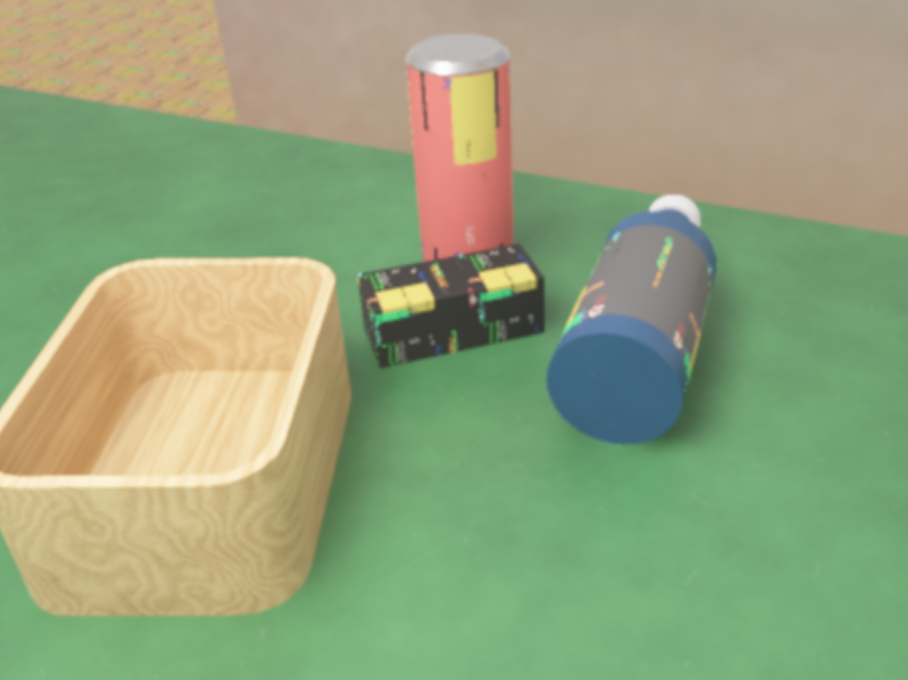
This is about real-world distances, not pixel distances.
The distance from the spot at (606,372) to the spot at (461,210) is 143 mm.
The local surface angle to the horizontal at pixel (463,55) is 2 degrees.
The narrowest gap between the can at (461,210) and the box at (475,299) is 10 mm.
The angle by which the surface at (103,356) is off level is 90 degrees.
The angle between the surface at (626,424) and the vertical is 0 degrees.
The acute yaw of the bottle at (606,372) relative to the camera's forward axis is 22 degrees.
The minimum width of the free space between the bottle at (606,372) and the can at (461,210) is 56 mm.
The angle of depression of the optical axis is 35 degrees.
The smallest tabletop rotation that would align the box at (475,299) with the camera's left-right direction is 16 degrees.
